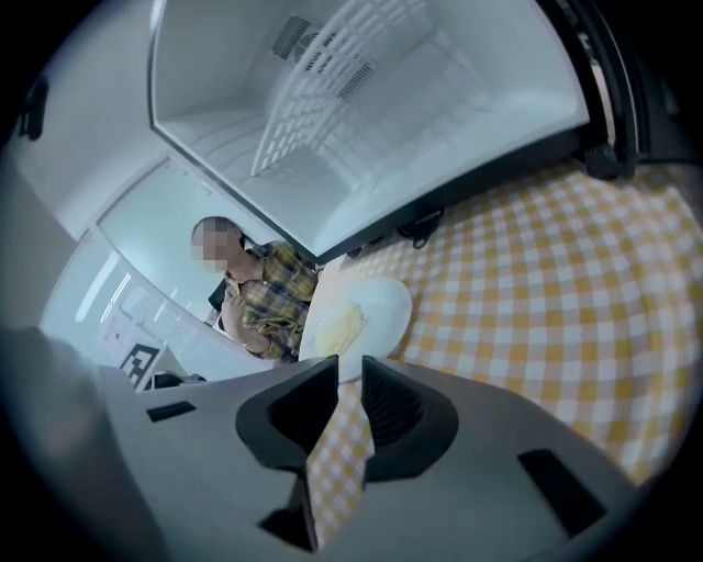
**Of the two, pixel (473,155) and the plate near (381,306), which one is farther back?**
plate near (381,306)

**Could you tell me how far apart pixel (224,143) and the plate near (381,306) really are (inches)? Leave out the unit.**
14.5

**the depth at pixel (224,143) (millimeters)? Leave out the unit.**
199

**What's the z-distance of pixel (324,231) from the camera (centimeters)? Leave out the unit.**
29.4

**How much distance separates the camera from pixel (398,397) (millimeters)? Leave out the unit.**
72

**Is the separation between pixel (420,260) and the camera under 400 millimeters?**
Yes

